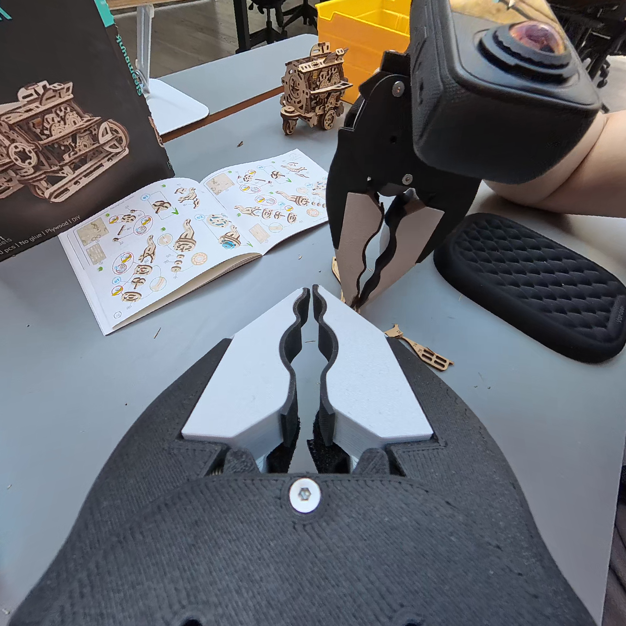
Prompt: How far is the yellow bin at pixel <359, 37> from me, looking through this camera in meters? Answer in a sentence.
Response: The z-distance from the camera to the yellow bin at pixel <359, 37> is 0.38 m.

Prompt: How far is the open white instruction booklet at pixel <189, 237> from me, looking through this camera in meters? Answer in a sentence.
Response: The z-distance from the camera to the open white instruction booklet at pixel <189, 237> is 0.25 m.

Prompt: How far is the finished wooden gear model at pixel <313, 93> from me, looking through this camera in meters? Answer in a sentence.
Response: The z-distance from the camera to the finished wooden gear model at pixel <313, 93> is 0.35 m.

